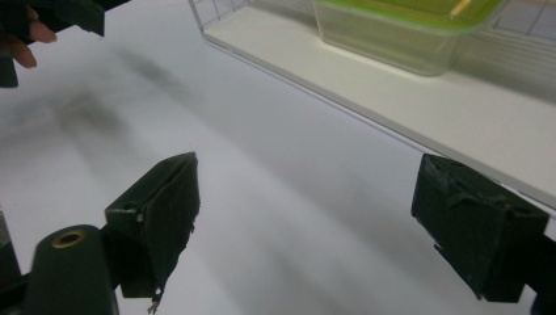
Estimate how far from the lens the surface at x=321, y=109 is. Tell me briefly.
Looking through the camera, the surface at x=321, y=109 is about 25.1 cm away.
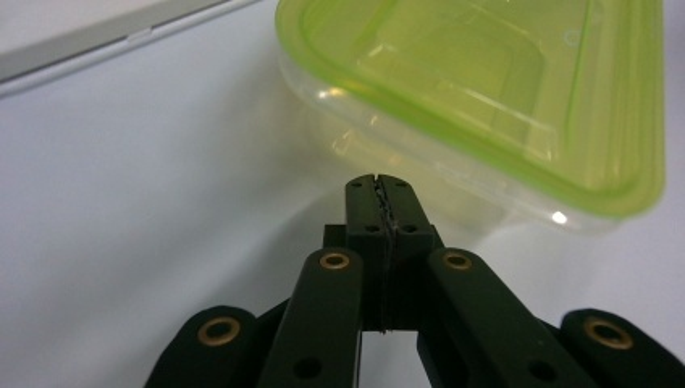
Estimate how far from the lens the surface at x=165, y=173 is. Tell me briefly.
Looking through the camera, the surface at x=165, y=173 is about 12.0 cm away.
